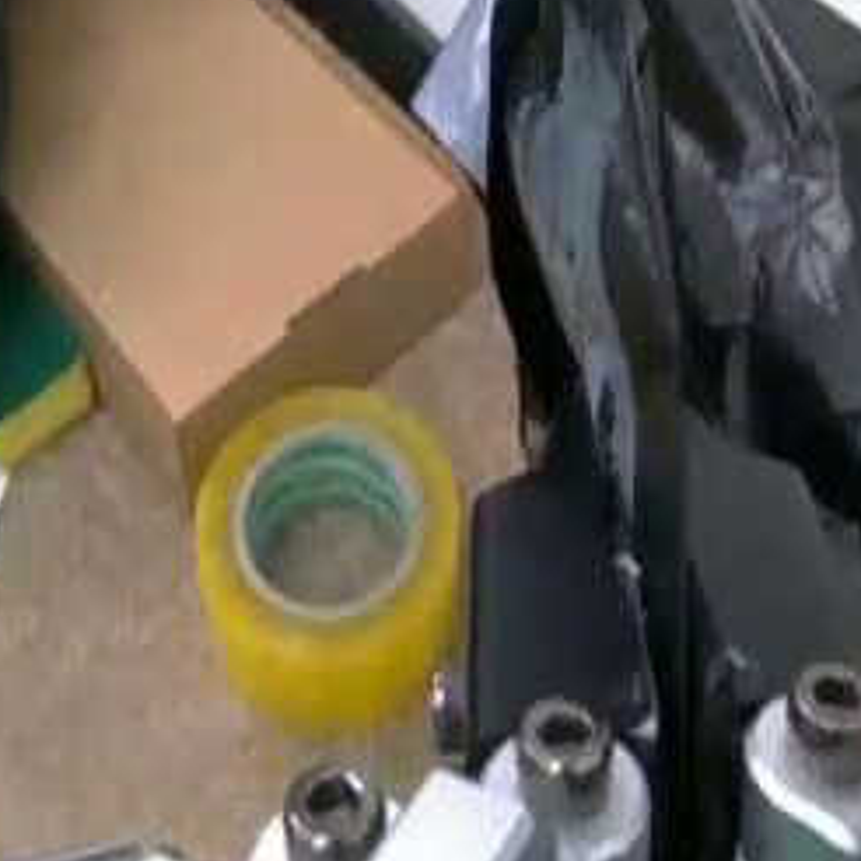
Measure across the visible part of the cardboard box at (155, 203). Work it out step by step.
True size: about 19.2 cm
Opposite edges: (47, 274), (356, 75)
Size in pixels = sqrt((356 - 47)^2 + (274 - 75)^2) = 368 px
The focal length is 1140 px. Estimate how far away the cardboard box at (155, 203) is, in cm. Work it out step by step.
Depth = focal length * true size / size in pixels = 1140 * 19.2 / 368 = 59.5 cm
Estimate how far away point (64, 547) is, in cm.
53.8
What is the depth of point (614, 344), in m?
0.118
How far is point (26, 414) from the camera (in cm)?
55.0
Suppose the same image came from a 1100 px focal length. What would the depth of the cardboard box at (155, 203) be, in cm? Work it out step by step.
Depth = focal length * true size / size in pixels = 1100 * 19.2 / 368 = 57.4 cm
